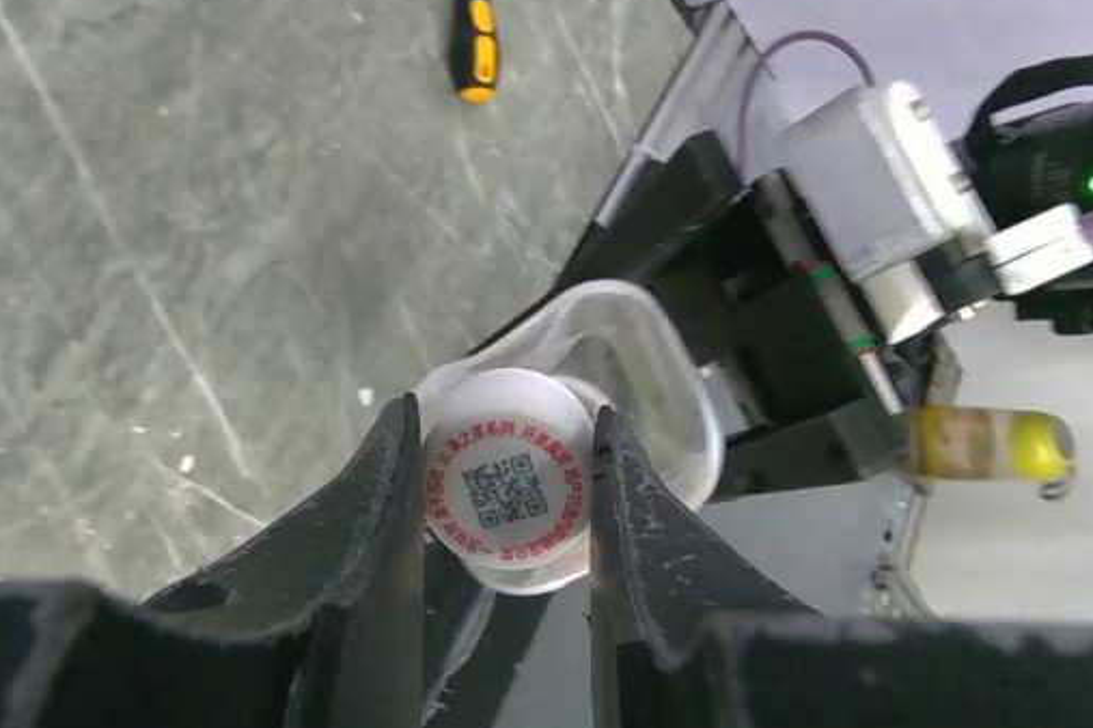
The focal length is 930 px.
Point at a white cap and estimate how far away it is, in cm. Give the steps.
Location: (505, 457)
Edges: (500, 569), (513, 369)
Apparent size = sqrt((513 - 500)**2 + (569 - 369)**2) = 200 px
Physical size ~ 3.0 cm
Depth = focal length * physical size / apparent size = 930 * 3.0 / 200 = 13.9 cm
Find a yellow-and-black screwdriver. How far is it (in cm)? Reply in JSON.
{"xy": [473, 54], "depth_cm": 56.9}
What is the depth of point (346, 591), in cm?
7.7
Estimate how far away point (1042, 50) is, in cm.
72.6
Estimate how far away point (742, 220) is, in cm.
30.0
